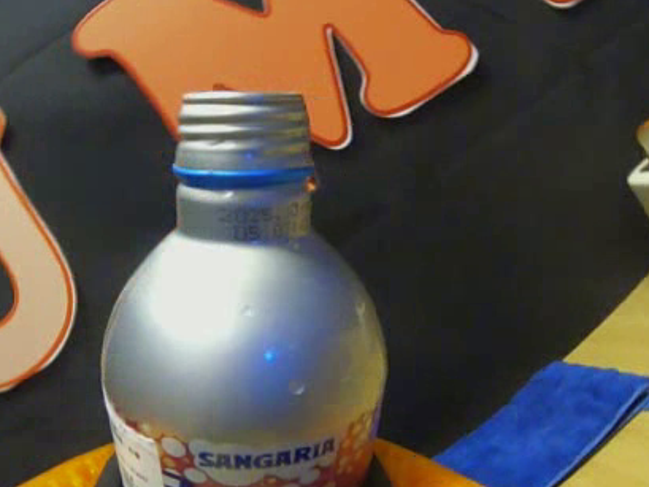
Query: In this picture, how far from the camera is the point at (611,62) in cm?
Result: 54.4 centimeters.
Query: distance from camera to the point at (188,70) in cm?
Result: 48.0 centimeters.
Query: what is distance between the point at (557,70) and the point at (508,18)
Answer in cm.
Result: 9.7 centimeters.
Query: How far off is the point at (446,51) from whoever took this picture in cm?
Result: 53.3 centimeters.
Query: Work out how far the point at (508,18) is from the camera's viewpoint. Answer in cm.
Result: 56.1 centimeters.
Query: Please report the distance between the lens and the point at (567,141). Answer in cm.
Result: 58.0 centimeters.
